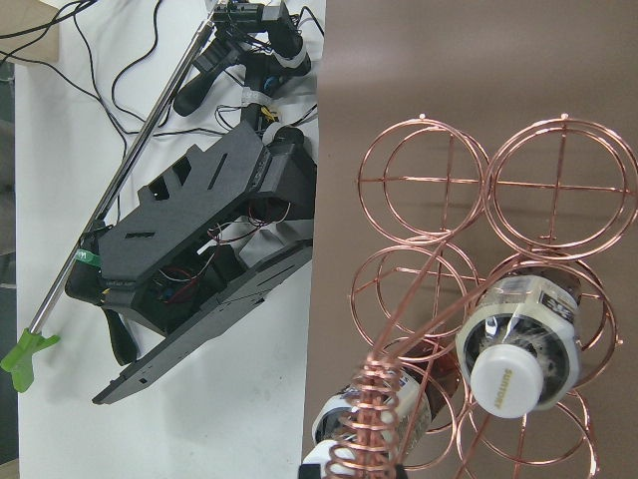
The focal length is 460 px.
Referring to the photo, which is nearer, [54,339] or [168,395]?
[168,395]

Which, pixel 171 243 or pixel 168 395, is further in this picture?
pixel 168 395

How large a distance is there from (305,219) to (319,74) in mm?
186

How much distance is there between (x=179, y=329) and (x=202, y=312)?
43mm

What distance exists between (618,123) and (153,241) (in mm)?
477

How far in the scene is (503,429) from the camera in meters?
0.44

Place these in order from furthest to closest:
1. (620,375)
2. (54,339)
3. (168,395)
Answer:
1. (54,339)
2. (168,395)
3. (620,375)

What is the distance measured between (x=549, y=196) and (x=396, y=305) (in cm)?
17.9

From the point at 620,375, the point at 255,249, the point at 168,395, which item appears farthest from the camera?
the point at 168,395

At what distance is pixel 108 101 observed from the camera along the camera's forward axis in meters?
0.78

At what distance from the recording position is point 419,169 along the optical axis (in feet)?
1.52

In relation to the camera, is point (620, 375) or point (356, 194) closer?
point (620, 375)

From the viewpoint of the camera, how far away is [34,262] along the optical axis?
88.0cm

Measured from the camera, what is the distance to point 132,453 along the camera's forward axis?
0.80 metres

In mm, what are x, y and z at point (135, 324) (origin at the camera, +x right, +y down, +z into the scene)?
(-311, 139, 782)

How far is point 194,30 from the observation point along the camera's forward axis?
0.70 metres

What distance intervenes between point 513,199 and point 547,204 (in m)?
0.03

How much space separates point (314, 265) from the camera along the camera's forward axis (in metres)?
0.52

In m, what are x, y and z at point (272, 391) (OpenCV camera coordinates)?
(-0.068, 0.217, 0.672)

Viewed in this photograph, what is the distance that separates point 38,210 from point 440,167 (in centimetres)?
76.6

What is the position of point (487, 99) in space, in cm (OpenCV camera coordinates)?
(15.8, -13.4, 43.4)

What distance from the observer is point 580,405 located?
0.41m

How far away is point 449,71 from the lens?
0.45 meters
